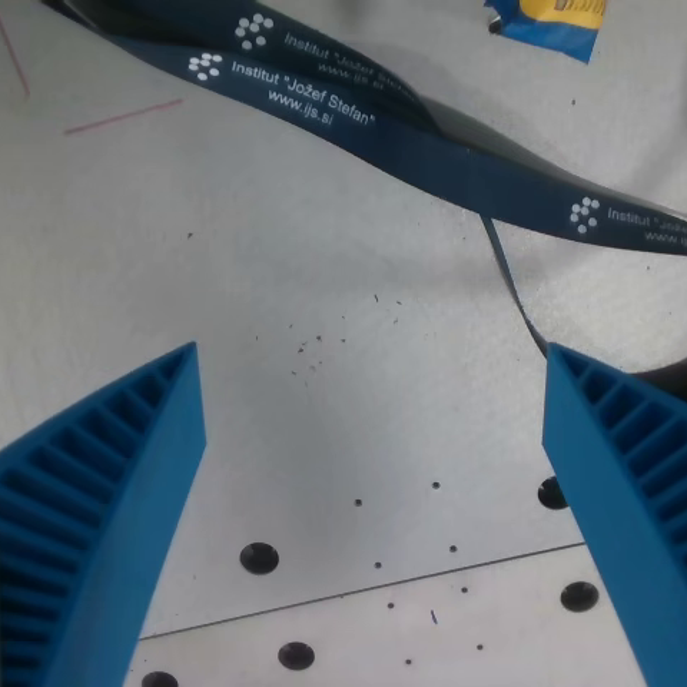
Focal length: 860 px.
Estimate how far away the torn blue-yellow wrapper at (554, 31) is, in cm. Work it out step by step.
Actual size ≈ 3.6 cm
Edge pixels: (493, 31), (597, 31)
Size in the image = 597 - 493 = 104 px
Depth = focal length * actual size / size in the image = 860 * 3.6 / 104 = 29.8 cm
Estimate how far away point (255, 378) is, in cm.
36.4
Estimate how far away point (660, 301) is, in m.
0.354
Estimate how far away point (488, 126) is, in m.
0.321
